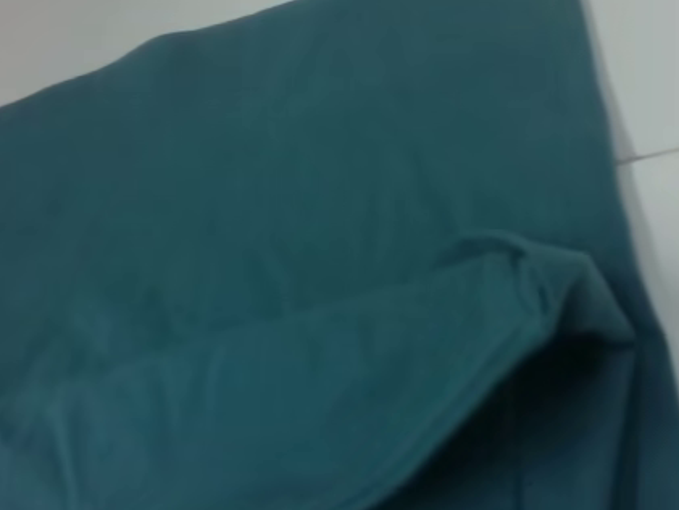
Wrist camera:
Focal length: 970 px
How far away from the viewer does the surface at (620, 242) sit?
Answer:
0.310 meters.
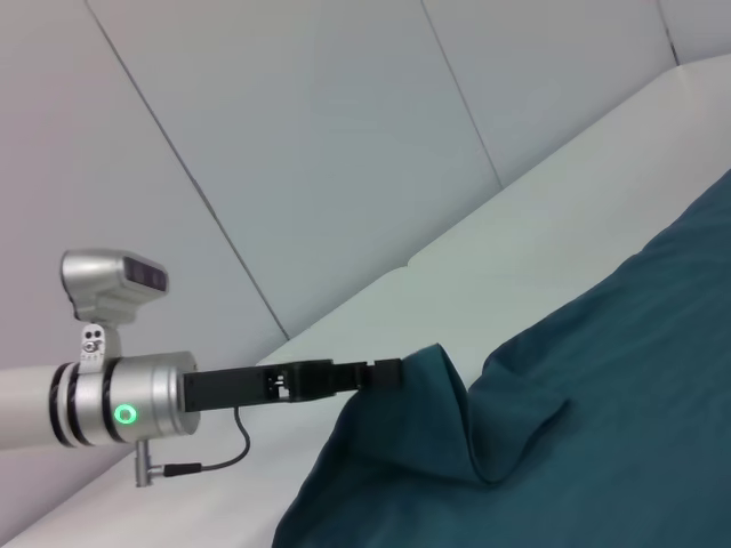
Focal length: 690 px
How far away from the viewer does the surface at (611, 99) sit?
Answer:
1.083 meters.
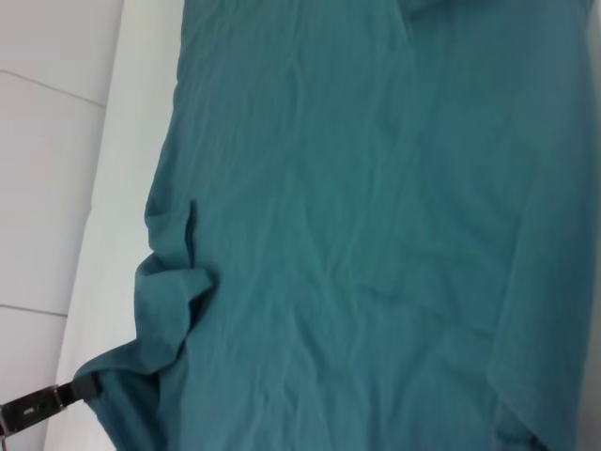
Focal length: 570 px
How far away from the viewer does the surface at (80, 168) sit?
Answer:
0.996 meters.
